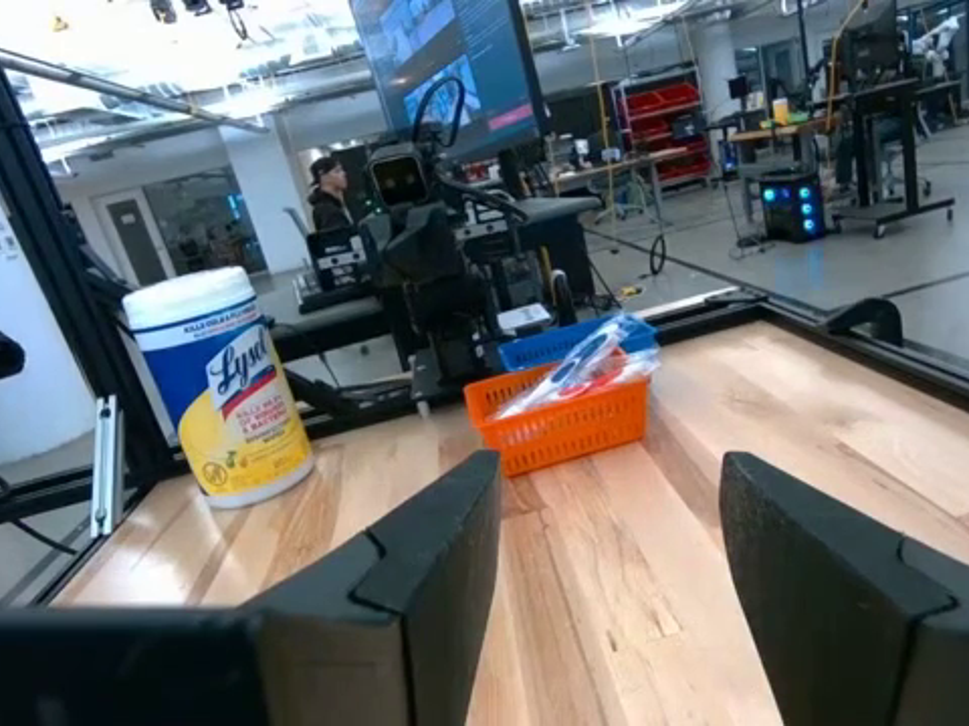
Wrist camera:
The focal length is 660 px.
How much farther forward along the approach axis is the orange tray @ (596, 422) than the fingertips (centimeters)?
38.2 centimeters
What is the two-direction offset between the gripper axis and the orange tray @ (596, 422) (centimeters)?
right: 2.6 centimeters, down: 17.2 centimeters
